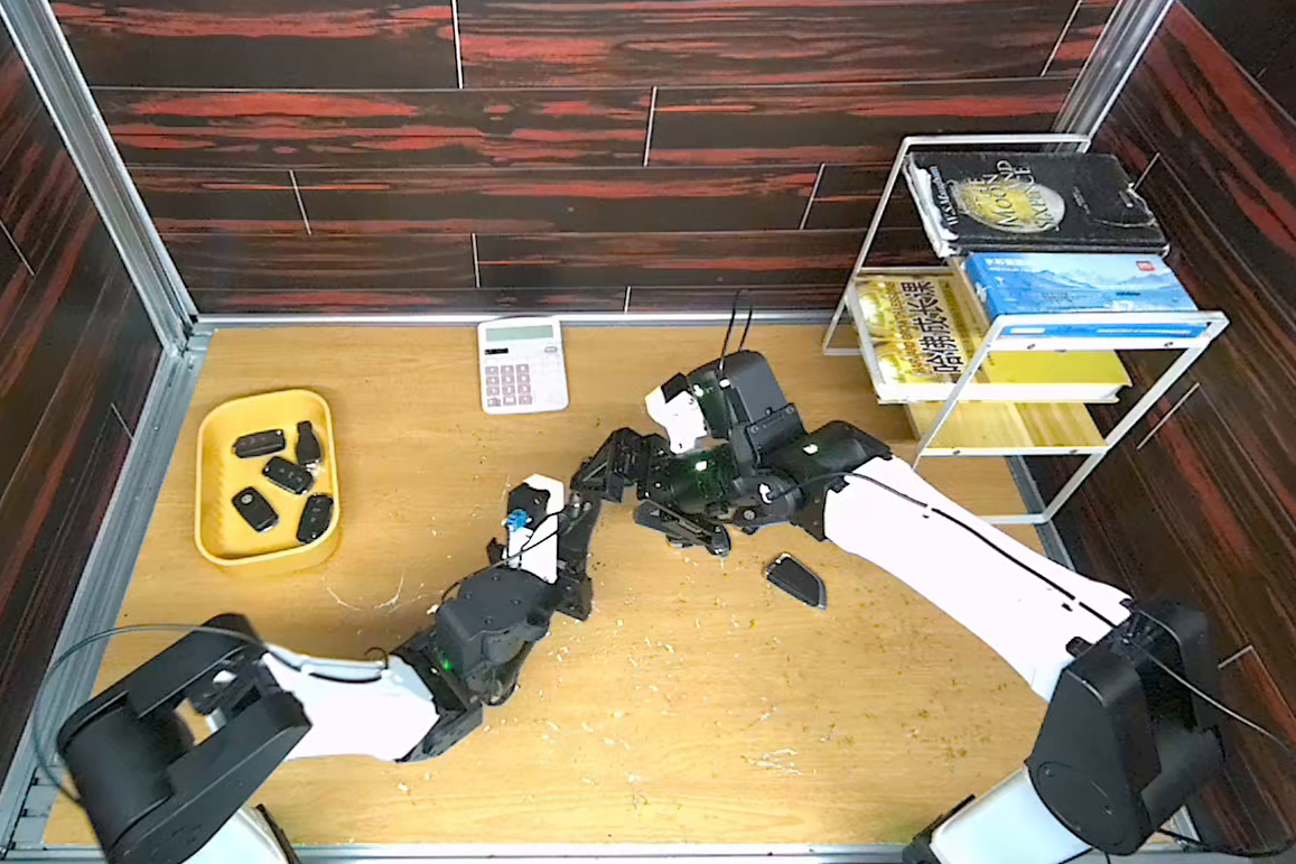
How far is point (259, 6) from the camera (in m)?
0.887
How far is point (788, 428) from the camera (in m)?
0.660
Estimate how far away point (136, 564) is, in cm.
98.9
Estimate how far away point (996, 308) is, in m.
0.759
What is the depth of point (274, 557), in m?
0.925
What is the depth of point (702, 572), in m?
0.983
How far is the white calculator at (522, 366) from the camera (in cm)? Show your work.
Actual size ≈ 11.5 cm
Edge pixels: (482, 368), (563, 363)
Size in the image = sqrt((563 - 482)^2 + (368 - 363)^2) = 81 px
Focal length ≈ 820 px
Depth = focal length * actual size / size in the image = 820 * 11.5 / 81 = 116.4 cm
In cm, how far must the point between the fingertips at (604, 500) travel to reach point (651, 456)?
11.0
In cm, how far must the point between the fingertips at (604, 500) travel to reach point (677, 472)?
11.8
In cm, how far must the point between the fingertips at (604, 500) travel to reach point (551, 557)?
11.9
